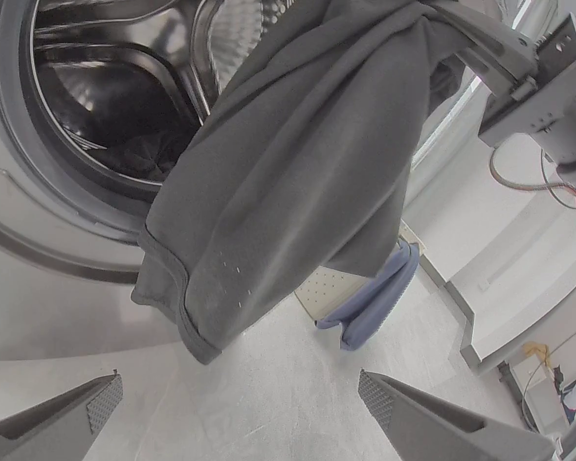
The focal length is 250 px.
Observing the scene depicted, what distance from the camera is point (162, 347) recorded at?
423 millimetres

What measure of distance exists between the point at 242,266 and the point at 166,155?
32.0cm

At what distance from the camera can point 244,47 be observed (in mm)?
406

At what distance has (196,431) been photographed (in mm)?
344

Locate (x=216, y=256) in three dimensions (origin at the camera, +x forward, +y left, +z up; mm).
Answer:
(135, 39, -14)

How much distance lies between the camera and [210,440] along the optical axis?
0.347m

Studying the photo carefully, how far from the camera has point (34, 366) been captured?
0.778ft

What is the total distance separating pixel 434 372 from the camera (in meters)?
1.075

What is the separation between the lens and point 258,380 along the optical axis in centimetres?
50.5

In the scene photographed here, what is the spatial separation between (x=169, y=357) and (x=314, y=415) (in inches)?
14.47

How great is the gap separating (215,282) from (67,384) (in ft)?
1.274

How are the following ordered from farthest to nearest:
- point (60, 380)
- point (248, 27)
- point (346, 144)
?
point (248, 27) → point (60, 380) → point (346, 144)

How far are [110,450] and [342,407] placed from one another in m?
0.554

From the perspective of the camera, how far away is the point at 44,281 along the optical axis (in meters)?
0.167

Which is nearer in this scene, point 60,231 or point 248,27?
point 60,231

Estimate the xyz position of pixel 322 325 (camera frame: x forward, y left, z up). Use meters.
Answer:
(0.700, -0.104, -0.267)

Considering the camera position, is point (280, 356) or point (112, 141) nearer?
point (112, 141)
